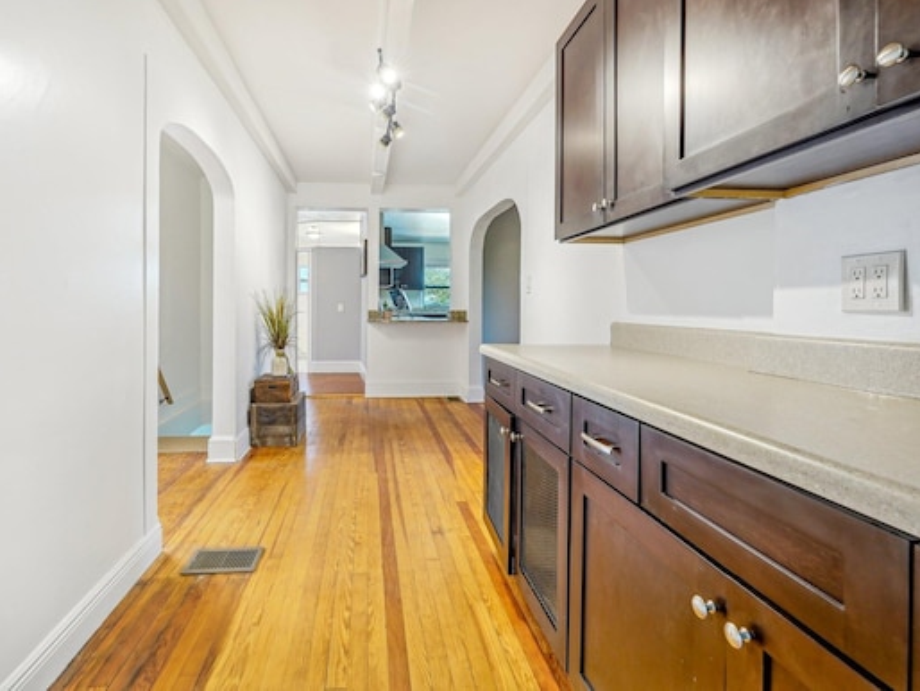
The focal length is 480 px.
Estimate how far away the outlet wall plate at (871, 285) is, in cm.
106.0
